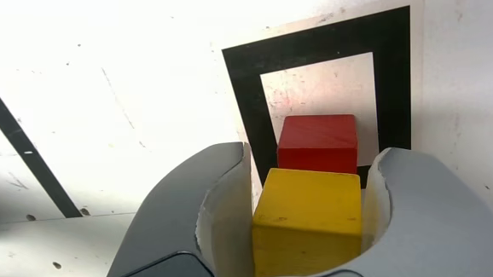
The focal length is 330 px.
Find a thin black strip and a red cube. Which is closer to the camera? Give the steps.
Thin black strip: pixel (21, 142), depth ~ 25.7 cm
Red cube: pixel (319, 142), depth ~ 17.2 cm
Depths: 17.2 < 25.7
Closer to the camera: red cube
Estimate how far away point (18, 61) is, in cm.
21.5
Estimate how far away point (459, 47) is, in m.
0.16
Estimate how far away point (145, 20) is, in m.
0.18
